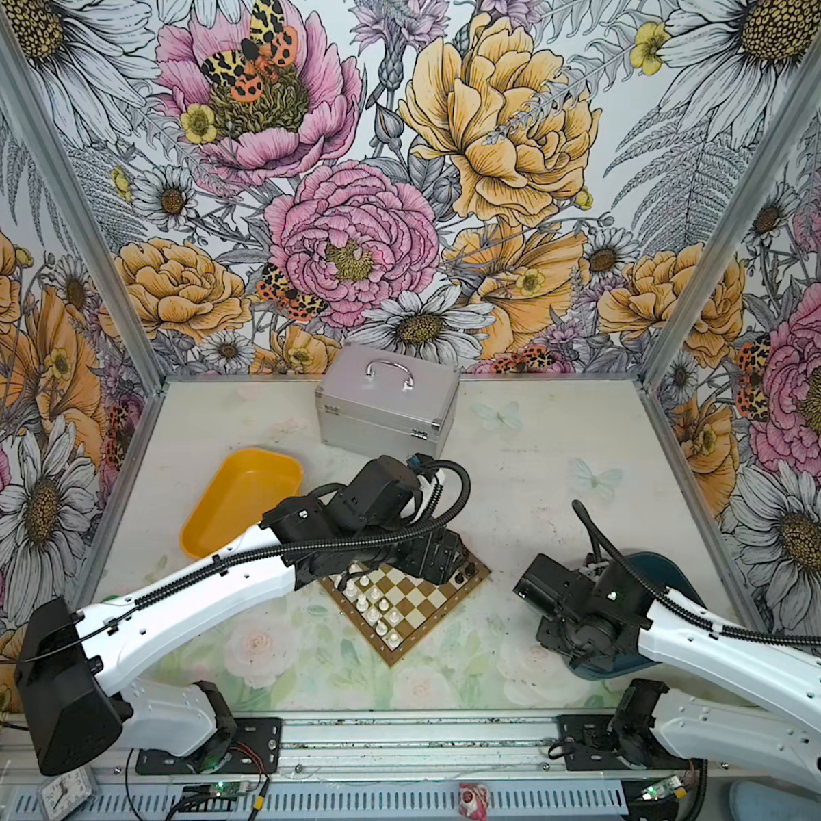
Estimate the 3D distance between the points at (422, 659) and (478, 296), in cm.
72.8
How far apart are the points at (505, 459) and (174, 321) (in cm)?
79.1
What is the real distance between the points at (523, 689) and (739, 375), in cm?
70.5
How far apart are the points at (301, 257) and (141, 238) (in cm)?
31.0
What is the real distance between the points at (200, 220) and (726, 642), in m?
1.026
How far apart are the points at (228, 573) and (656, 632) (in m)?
0.422
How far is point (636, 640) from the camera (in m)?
0.535
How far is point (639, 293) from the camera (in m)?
1.120
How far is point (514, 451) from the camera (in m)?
1.115
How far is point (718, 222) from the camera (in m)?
0.994
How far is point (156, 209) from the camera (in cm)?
97.3
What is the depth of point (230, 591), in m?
0.468
